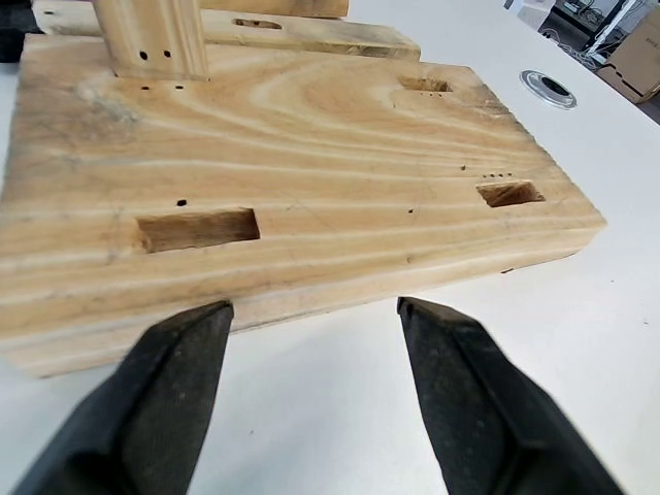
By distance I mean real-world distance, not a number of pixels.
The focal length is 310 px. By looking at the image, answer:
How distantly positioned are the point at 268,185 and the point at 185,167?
31mm

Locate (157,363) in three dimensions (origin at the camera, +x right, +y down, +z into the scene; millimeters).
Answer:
(-33, 18, 62)

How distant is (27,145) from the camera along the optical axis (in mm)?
107

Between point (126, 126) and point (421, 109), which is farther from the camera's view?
point (421, 109)

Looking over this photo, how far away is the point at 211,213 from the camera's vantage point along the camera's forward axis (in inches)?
4.41

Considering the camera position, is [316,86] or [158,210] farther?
[316,86]

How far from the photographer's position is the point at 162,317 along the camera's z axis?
0.095 metres

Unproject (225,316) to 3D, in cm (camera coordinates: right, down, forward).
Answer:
(-2.8, 1.2, 8.8)

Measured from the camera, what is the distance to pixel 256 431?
4.28 inches

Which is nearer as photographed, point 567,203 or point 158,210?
point 158,210

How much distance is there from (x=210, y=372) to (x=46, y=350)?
5.3 cm

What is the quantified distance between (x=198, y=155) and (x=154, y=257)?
4.8cm

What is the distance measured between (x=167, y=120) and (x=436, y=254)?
123mm

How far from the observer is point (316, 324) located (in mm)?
132

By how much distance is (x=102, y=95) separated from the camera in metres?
0.126

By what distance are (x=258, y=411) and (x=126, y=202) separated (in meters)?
0.085

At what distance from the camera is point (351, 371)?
0.410 ft

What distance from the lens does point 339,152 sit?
5.68 inches

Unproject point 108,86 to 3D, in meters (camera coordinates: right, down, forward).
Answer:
(-0.090, -0.078, 0.129)

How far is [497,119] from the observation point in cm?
19.8

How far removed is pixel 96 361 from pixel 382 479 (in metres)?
0.104
